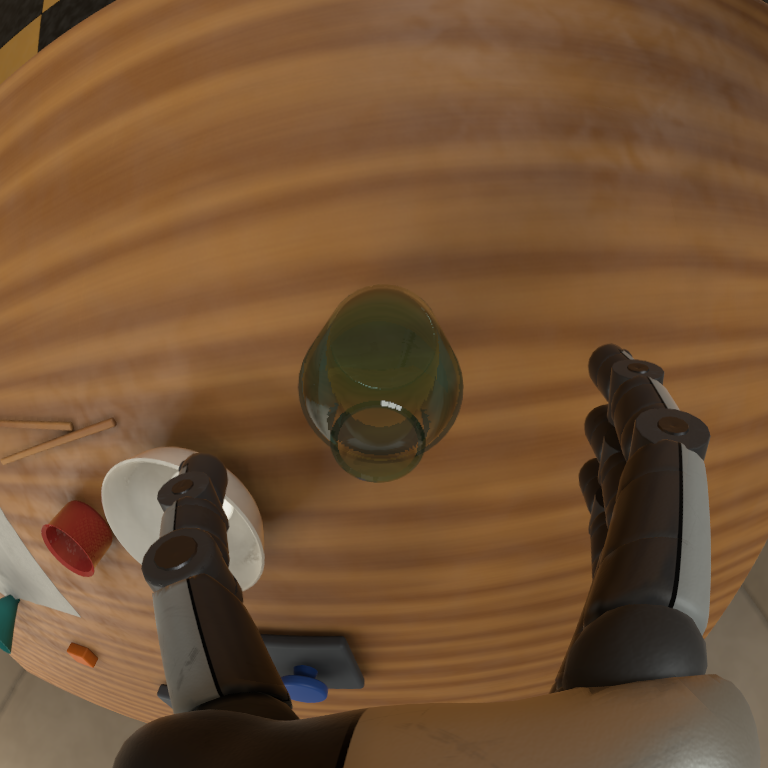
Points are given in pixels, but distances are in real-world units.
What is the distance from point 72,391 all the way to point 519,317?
364 millimetres

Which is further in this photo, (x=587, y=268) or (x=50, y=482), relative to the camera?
(x=50, y=482)

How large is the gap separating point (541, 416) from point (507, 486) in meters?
0.064

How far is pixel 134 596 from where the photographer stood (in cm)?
37.4

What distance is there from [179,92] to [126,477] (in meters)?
0.285

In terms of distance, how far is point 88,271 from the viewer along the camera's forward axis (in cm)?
22.8

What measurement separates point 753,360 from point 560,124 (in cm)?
27.4

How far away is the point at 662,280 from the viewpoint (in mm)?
226

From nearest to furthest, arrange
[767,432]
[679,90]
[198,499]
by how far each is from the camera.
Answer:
[198,499], [679,90], [767,432]

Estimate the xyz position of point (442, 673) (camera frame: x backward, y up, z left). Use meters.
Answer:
(-0.414, -0.381, -0.077)

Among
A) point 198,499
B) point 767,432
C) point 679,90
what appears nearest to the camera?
point 198,499

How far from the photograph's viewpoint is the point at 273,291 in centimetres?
23.6

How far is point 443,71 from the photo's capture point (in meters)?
0.182

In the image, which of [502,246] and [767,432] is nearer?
[502,246]

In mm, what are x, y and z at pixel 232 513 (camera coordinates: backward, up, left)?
(-297, -108, 126)

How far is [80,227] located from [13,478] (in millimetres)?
336

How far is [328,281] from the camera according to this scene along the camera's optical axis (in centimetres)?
23.4

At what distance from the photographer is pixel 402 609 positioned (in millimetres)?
352

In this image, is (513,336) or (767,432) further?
(767,432)

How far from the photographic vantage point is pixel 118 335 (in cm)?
24.7

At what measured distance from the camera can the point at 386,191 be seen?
21.3cm

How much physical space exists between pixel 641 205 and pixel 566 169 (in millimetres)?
62

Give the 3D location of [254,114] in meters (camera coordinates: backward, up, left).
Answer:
(-0.193, 0.166, 0.080)
